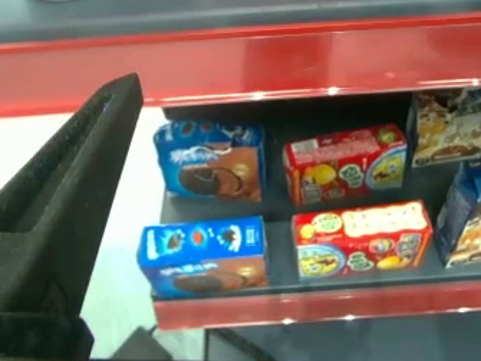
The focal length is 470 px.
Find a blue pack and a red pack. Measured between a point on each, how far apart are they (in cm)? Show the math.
Blue pack: pixel (210, 153), depth: about 59.1 cm
Red pack: pixel (341, 164), depth: about 58.2 cm
Gap across the image: about 16.3 cm
Depth gap = 59.1 - 58.2 = 0.9 cm
Straight-line distance = sqrt(gap across the image^2 + depth gap^2) = sqrt(16.3^2 + 0.9^2) = 16.3 cm
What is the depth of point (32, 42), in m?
0.25
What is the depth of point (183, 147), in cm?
59.0
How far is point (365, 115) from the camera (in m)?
0.64
